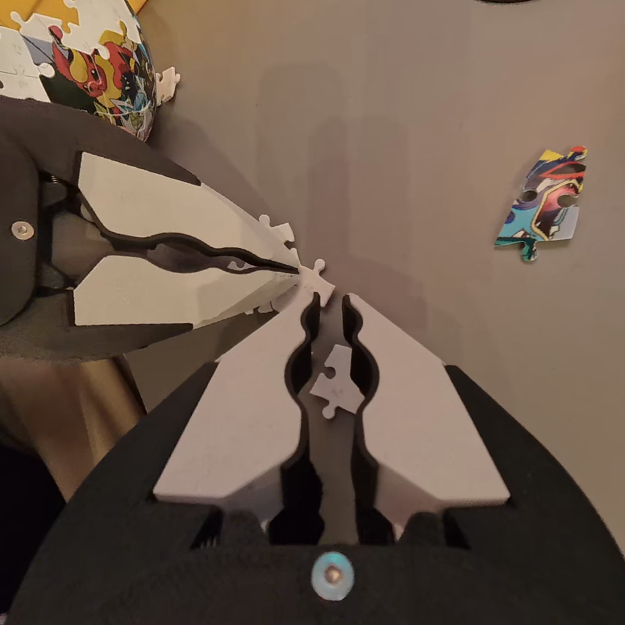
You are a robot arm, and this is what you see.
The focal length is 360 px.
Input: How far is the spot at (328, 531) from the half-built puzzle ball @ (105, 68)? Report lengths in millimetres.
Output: 258 millimetres
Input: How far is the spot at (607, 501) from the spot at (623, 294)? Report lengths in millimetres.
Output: 69 millimetres
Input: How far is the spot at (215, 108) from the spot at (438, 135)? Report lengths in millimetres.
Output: 155 millimetres
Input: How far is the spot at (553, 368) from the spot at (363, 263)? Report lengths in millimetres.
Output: 89 millimetres
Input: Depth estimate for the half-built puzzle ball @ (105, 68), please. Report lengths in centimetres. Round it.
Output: 20 centimetres
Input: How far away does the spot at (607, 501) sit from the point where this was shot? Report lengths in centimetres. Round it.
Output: 11 centimetres
